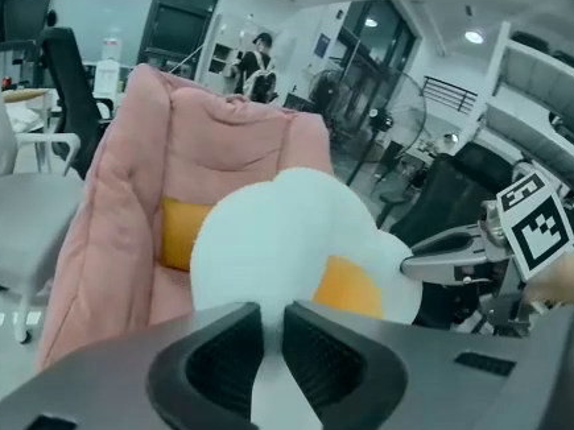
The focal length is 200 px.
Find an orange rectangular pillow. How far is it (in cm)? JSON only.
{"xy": [184, 232], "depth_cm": 44.1}
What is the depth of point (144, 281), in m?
0.321
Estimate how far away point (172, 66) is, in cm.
259.1
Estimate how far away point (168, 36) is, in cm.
230.0
